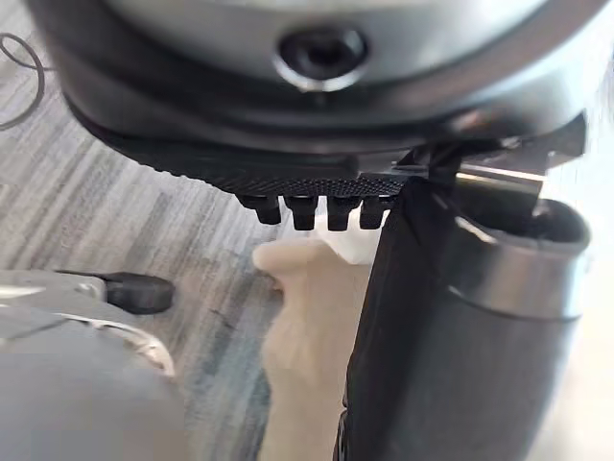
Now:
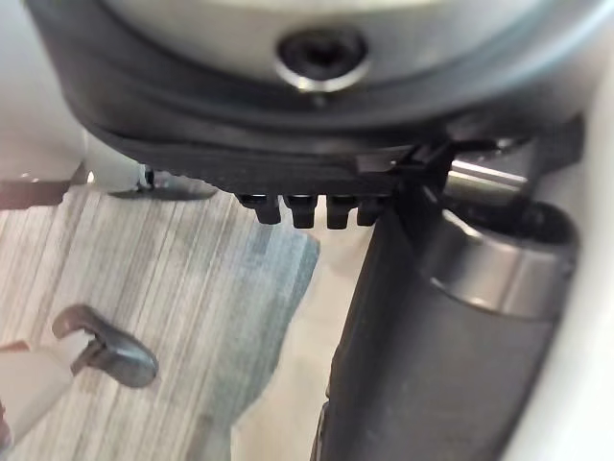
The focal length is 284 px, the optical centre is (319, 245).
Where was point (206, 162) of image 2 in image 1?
on the gripper
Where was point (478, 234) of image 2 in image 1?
moved
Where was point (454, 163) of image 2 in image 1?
moved
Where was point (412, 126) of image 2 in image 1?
on the gripper
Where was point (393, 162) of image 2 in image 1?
on the gripper
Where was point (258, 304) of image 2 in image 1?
[196, 424]
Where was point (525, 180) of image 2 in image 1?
moved
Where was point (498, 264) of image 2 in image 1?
moved
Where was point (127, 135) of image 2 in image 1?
on the gripper
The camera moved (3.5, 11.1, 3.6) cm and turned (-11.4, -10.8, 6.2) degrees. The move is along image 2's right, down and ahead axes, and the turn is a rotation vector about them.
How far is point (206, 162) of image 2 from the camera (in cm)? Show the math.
Same point in image 1: it moves with the camera, so can't triangulate
Estimated depth ≈ 6.3 cm
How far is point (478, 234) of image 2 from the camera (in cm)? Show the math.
Same point in image 1: it moved, so can't triangulate
Estimated depth ≈ 4.3 cm
